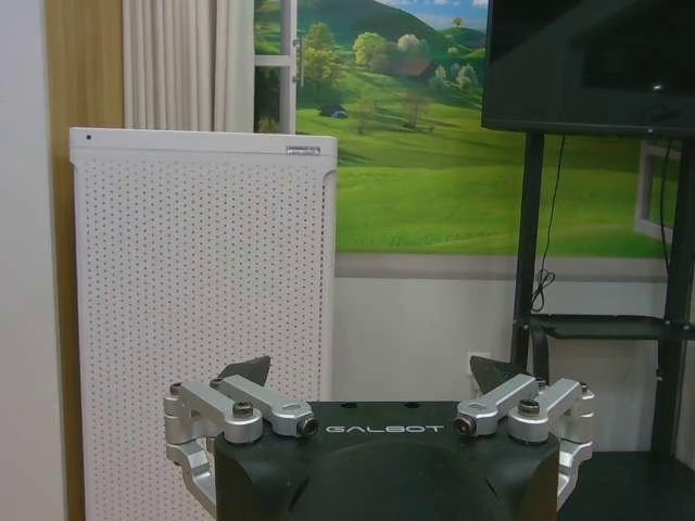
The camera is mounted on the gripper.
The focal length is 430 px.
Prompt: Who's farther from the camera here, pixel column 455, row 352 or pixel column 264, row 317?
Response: pixel column 455, row 352

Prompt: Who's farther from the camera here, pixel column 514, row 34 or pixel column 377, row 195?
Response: pixel column 377, row 195

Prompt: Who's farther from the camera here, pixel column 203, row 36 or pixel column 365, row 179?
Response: pixel column 365, row 179

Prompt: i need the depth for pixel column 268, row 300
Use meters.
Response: 0.92

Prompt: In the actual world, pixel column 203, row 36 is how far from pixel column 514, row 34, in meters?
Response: 0.86

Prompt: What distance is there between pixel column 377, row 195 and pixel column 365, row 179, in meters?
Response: 0.07

